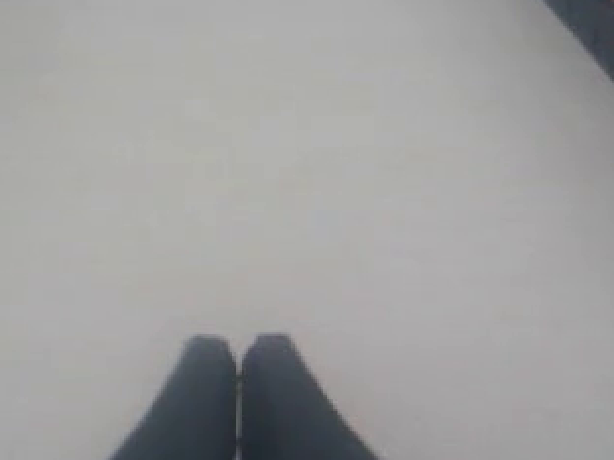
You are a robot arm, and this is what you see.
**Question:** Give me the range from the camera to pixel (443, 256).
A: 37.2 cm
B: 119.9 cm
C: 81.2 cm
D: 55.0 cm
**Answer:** A

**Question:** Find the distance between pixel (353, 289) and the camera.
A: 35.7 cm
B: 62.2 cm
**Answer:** A

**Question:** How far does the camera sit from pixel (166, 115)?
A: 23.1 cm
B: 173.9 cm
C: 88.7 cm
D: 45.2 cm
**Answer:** D

